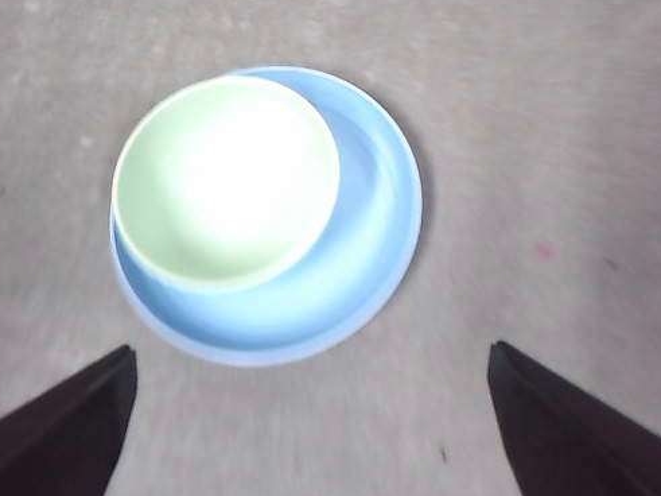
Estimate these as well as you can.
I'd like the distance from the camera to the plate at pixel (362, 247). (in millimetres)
390 millimetres or so.
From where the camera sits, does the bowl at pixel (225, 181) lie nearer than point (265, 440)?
Nope
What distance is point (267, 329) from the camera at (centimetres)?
Its depth is about 37.5 centimetres.
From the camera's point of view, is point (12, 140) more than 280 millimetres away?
Yep
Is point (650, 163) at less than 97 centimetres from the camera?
Yep
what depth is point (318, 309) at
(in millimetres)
That's 376 millimetres.
